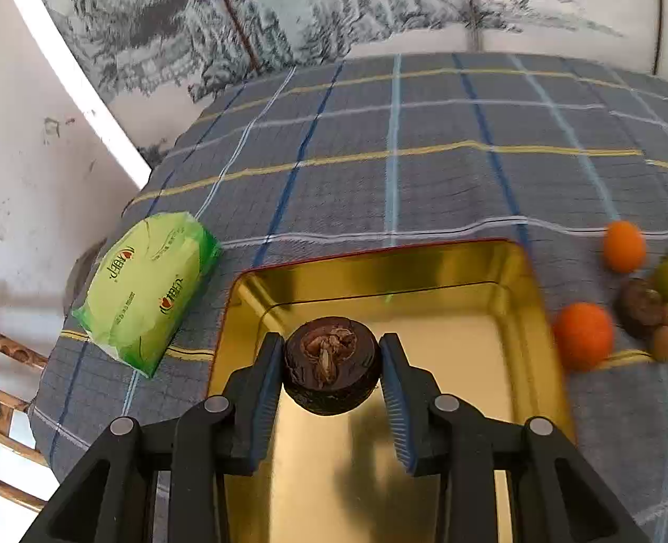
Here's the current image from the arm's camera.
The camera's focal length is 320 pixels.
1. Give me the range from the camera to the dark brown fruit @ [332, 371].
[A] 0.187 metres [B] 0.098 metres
B
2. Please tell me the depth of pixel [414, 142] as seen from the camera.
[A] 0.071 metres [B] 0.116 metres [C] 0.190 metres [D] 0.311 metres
D
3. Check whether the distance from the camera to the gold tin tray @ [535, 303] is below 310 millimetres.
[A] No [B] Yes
B
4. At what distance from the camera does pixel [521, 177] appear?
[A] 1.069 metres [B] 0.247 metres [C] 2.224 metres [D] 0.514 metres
B
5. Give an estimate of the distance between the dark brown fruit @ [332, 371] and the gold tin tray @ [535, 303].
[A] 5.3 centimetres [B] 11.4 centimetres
B
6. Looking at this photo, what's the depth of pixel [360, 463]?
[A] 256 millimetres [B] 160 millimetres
B
